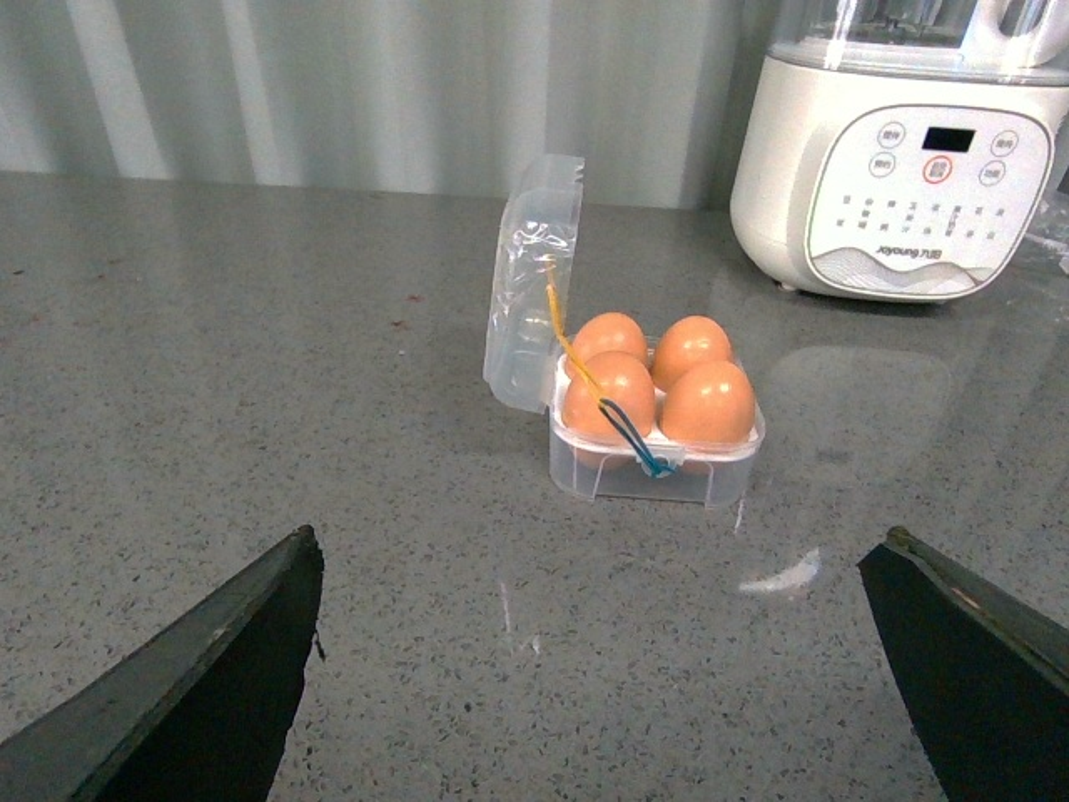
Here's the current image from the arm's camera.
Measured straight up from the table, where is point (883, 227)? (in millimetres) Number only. 72
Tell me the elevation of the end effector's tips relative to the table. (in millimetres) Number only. 133
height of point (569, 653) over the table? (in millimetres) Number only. 0
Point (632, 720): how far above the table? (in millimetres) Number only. 0
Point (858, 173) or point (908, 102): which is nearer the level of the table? point (858, 173)
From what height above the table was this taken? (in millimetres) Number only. 206
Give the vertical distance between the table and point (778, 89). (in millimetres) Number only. 148
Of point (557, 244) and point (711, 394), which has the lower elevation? point (711, 394)
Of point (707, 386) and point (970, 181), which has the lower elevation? point (707, 386)
